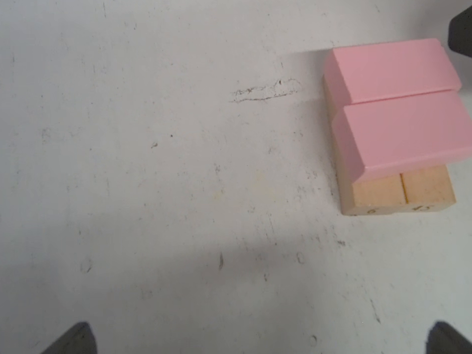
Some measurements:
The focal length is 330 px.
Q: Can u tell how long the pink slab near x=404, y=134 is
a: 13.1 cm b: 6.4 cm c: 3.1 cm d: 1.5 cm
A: b
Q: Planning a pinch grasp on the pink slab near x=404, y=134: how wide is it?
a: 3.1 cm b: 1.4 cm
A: a
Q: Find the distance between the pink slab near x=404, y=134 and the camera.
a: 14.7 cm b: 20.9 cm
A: a
